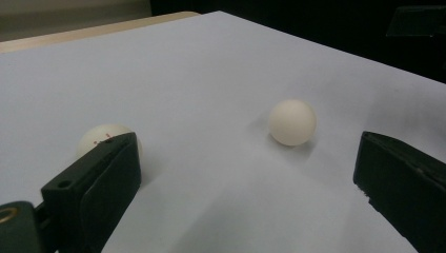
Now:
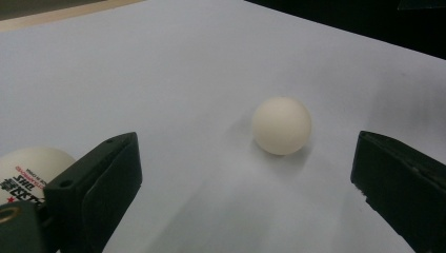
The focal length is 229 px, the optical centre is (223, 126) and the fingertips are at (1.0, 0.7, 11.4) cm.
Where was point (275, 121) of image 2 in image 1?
[288, 117]
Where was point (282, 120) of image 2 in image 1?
[294, 116]
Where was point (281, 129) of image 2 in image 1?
[293, 123]
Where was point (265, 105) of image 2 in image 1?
[280, 105]
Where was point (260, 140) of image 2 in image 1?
[275, 134]
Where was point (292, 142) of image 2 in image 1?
[302, 135]
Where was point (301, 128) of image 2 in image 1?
[308, 122]
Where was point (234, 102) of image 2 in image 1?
[251, 106]
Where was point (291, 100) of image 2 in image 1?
[301, 102]
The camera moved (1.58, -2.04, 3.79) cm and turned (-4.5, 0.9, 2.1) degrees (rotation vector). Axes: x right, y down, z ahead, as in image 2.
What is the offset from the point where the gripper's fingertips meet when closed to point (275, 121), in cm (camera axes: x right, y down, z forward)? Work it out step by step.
Same point in image 1: (288, 117)
Lens distortion: small
Without the rotation = (288, 117) rotated by (4.5, -0.9, -2.1) degrees = (284, 97)
Parallax in y = 97 - 121 = -24 px
Pixels from centre = 97 - 126 = -29 px
Depth = (focal length * move down - pixels from centre * move ahead) / parallax = (229 * (-2.04) - (-29) * 3.79) / (-24) = (-467.16 - (-109.91)) / (-24) = -357.25 / (-24) = 14.9 cm
Right of the camera = (x - centre x) * depth / focal length = (275 - 223) * 14.9 / 229 = 3.4 cm
Down from the camera = (y - centre y) * depth / focal length = (121 - 126) * 14.9 / 229 = -0.3 cm
Offset = (right, down, depth) - fingertips = (3.4, -0.3, 14.9) - (1.0, 0.7, 11.4) = (2.4, -1.0, 3.5) cm
If I closed now, would that point be between the fingertips? no
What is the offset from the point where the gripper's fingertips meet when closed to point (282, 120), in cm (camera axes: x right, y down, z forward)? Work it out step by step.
Same point in image 1: (294, 116)
Lens distortion: small
Without the rotation = (294, 116) rotated by (4.5, -0.9, -2.1) degrees = (290, 95)
Parallax in y = 95 - 120 = -25 px
Pixels from centre = 95 - 126 = -31 px
Depth = (focal length * move down - pixels from centre * move ahead) / parallax = (229 * (-2.04) - (-31) * 3.79) / (-25) = (-467.16 - (-117.49)) / (-25) = -349.67 / (-25) = 14.0 cm
Right of the camera = (x - centre x) * depth / focal length = (282 - 223) * 14.0 / 229 = 3.6 cm
Down from the camera = (y - centre y) * depth / focal length = (120 - 126) * 14.0 / 229 = -0.4 cm
Offset = (right, down, depth) - fingertips = (3.6, -0.4, 14.0) - (1.0, 0.7, 11.4) = (2.6, -1.1, 2.6) cm
If I closed now, would that point be between the fingertips? no
